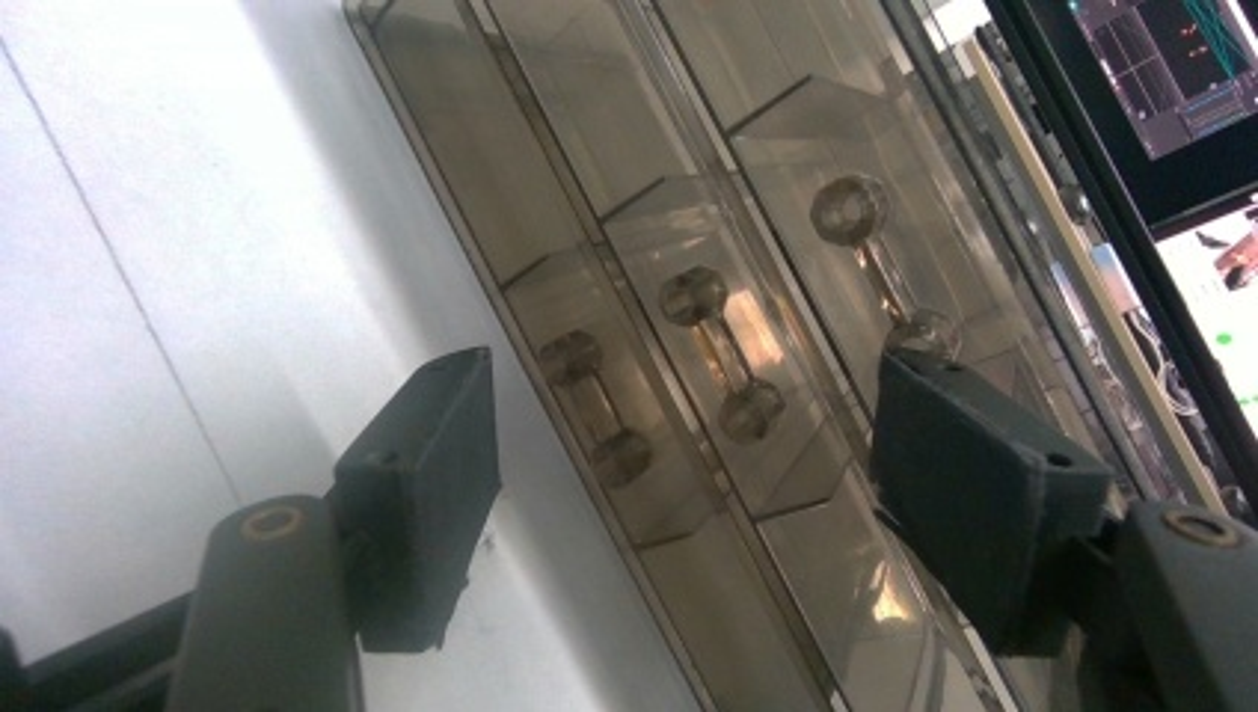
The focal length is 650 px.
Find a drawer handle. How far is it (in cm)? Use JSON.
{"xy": [692, 292], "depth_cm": 13.0}
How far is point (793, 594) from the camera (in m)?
0.138
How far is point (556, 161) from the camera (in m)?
0.139
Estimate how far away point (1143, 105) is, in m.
1.267
